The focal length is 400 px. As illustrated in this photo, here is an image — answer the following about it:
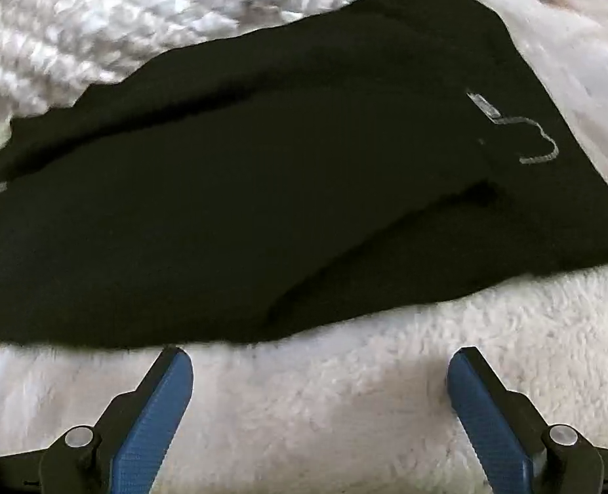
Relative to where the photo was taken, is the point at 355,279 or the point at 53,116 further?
the point at 53,116

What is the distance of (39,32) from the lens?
1.364ft

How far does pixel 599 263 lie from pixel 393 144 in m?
0.107

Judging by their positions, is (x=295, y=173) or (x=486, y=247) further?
(x=295, y=173)

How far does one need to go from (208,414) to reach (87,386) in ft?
0.213

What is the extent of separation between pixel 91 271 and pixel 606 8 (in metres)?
0.468

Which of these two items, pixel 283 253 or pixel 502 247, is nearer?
pixel 502 247

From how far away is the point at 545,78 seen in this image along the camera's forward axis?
205 millimetres

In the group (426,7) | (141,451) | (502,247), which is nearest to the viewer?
(141,451)

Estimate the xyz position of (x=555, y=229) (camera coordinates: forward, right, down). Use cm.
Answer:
(12.4, 8.9, -0.6)

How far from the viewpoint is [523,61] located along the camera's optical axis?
0.732 feet

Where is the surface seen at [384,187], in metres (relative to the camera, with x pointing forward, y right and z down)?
(0.164, 0.033, -0.025)

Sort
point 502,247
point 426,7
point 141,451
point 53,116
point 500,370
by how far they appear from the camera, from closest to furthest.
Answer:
point 141,451, point 500,370, point 502,247, point 426,7, point 53,116

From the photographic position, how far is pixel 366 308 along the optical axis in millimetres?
131

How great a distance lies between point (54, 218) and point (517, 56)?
33.7 centimetres

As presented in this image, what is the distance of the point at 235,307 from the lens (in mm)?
141

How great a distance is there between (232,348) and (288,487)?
5.6cm

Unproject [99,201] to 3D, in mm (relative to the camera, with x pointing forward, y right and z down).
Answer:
(232, -130, -29)

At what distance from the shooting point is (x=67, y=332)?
16.2 cm

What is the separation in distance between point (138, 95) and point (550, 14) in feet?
1.146

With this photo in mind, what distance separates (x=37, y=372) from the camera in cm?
16.3

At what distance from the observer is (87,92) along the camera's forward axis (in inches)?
16.19

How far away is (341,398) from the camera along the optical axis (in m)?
0.119
